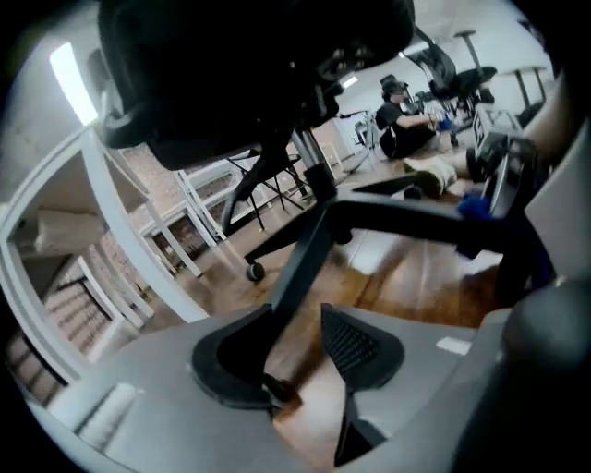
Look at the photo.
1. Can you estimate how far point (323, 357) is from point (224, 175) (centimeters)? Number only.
299.6
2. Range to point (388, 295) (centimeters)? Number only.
21.5
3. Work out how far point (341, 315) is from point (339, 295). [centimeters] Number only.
20.7
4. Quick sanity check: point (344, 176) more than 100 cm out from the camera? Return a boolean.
true
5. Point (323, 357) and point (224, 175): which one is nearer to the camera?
point (323, 357)
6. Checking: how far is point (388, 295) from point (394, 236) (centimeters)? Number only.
18.5
